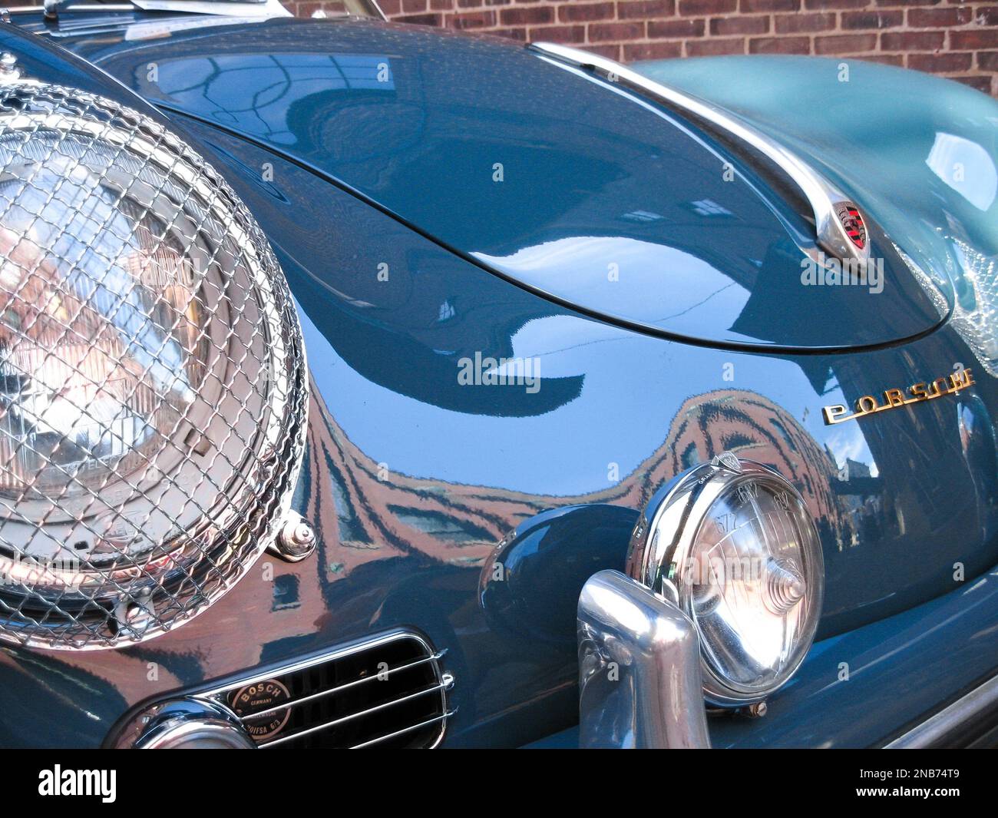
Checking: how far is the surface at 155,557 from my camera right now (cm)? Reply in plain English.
Close to 81.7 centimeters.
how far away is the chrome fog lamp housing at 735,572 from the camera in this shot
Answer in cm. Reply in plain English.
It's 94.3 centimeters away.
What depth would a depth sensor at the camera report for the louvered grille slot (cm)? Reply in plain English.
About 90.6 centimeters from the camera.
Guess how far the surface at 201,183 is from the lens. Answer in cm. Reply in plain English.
Maybe 85.4 centimeters.
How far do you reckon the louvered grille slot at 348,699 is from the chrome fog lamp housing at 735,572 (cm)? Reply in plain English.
22.7 centimeters or so.
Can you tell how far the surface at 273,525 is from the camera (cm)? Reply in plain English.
Close to 86.2 centimeters.
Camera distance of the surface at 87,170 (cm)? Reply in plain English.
Roughly 81.2 centimeters.
